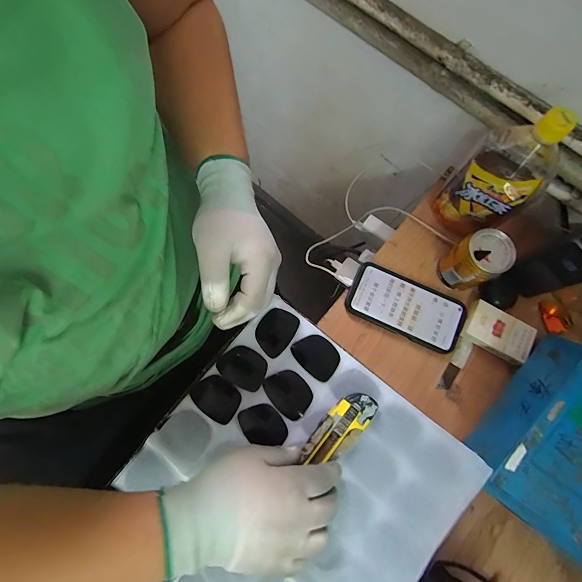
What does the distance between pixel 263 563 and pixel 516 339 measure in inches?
16.42

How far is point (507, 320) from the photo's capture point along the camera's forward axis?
47.0 cm

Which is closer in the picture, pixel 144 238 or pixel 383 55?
pixel 144 238

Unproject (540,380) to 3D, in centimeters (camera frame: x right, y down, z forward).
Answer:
(28.6, 10.3, 38.4)

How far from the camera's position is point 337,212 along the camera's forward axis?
97.8cm

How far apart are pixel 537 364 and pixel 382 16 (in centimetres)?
47.5

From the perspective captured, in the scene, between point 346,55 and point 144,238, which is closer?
point 144,238

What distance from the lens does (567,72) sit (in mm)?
363

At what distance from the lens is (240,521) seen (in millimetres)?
262

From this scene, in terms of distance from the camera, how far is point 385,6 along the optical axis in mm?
420

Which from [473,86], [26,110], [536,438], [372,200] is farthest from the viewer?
[372,200]

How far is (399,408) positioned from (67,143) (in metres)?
0.384

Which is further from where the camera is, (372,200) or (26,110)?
(372,200)

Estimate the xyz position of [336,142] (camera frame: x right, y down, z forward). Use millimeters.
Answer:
(99, -326, 734)

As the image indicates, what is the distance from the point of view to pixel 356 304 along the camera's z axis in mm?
482

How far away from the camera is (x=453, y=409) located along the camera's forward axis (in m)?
0.461

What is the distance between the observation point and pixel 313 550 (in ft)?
0.942

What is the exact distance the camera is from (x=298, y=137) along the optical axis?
2.696ft

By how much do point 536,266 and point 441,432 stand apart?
25.6 centimetres

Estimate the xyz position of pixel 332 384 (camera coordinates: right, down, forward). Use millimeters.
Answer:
(48, 108, 384)

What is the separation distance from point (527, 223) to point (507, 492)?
40.3 cm

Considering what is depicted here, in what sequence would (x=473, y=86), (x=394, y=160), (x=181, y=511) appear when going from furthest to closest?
(x=394, y=160) > (x=473, y=86) > (x=181, y=511)

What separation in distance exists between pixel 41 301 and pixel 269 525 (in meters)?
0.242
